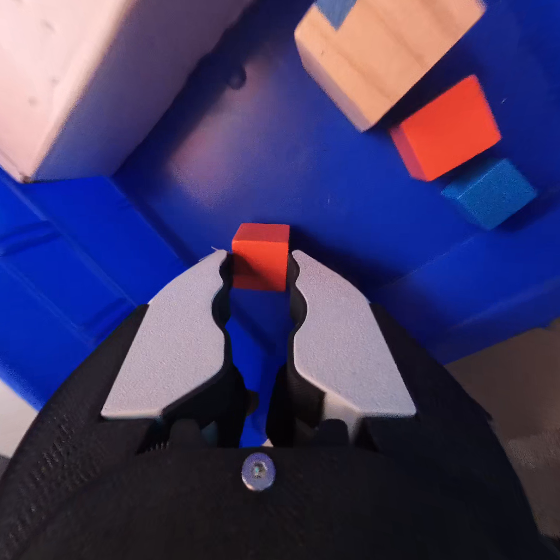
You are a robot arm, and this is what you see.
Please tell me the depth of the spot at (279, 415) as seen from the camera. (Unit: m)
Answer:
0.108 m
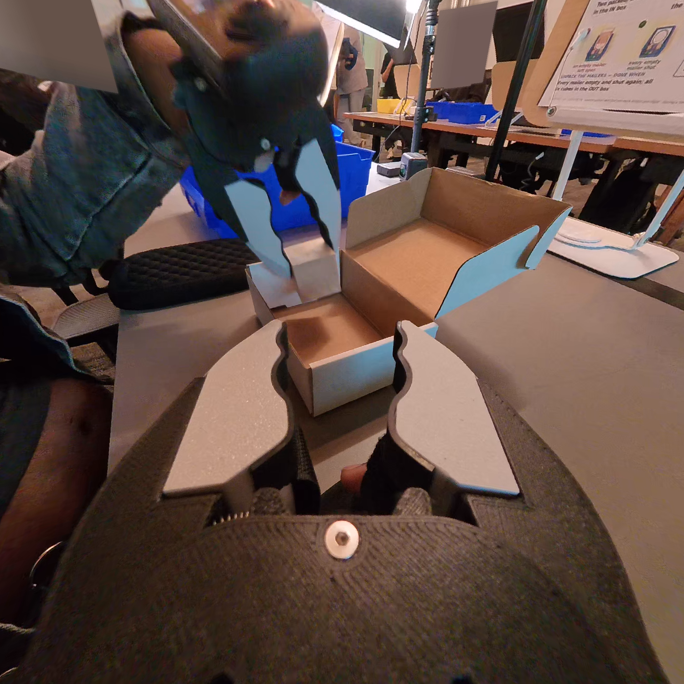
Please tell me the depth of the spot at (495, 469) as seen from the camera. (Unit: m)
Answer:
0.066 m
